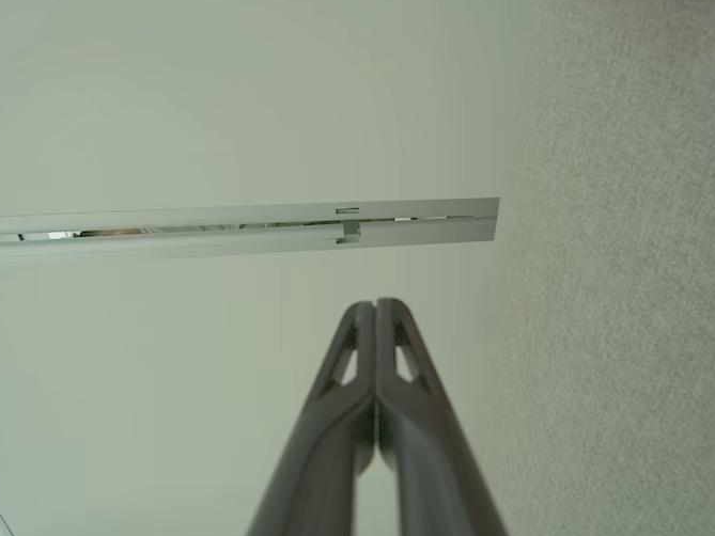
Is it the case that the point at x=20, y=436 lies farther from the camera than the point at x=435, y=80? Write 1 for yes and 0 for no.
1
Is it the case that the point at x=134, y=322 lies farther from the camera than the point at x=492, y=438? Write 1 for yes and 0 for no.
1
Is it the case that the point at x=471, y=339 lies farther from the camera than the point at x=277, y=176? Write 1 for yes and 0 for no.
1
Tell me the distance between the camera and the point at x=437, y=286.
87.1 cm
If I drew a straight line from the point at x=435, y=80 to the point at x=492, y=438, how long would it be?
47.7 cm
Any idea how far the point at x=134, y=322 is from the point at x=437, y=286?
50.8 cm
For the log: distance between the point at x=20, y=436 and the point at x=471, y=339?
86.7 cm
